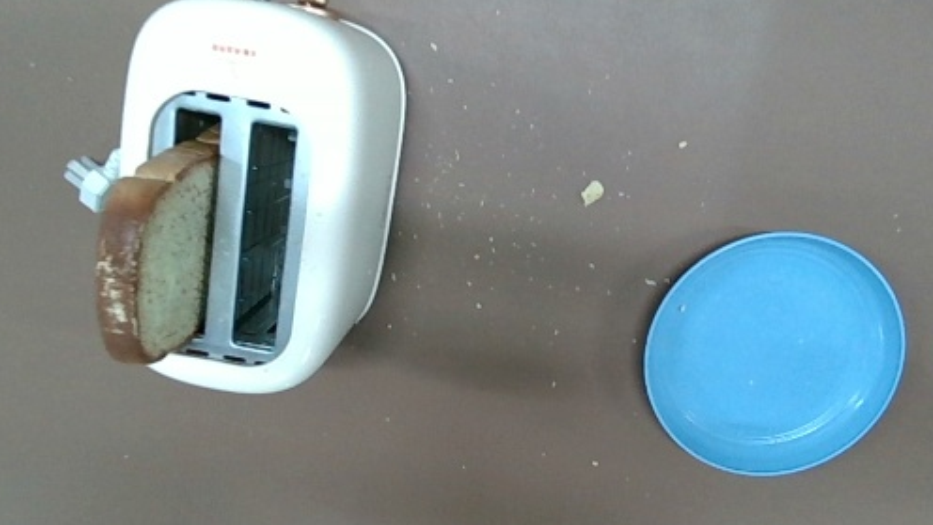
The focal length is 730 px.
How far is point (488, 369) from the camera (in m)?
0.59
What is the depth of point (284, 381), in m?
0.42
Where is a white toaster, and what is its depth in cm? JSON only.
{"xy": [300, 87], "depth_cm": 37.8}
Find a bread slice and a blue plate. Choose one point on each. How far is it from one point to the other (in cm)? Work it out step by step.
Bread slice: at (157, 217), depth ≈ 34.1 cm
Blue plate: at (775, 339), depth ≈ 56.8 cm
Difference in the image plane ≈ 38.8 cm
Depth difference = 56.8 - 34.1 = 22.7 cm
Straight-line distance = sqrt(difference in the image plane^2 + depth difference^2) = sqrt(38.8^2 + 22.7^2) = 45.0 cm
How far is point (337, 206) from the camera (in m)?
0.40
